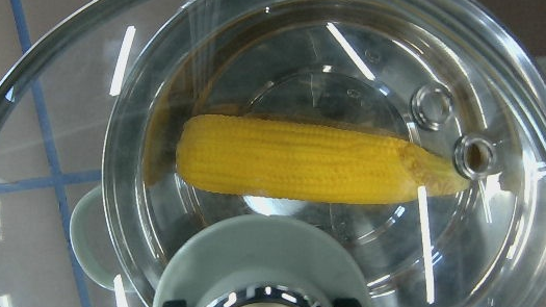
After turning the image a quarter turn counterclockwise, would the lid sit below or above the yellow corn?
Above

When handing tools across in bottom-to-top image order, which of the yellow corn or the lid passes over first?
The yellow corn

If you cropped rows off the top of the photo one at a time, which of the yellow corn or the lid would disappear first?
The lid

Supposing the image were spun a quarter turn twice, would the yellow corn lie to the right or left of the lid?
Right

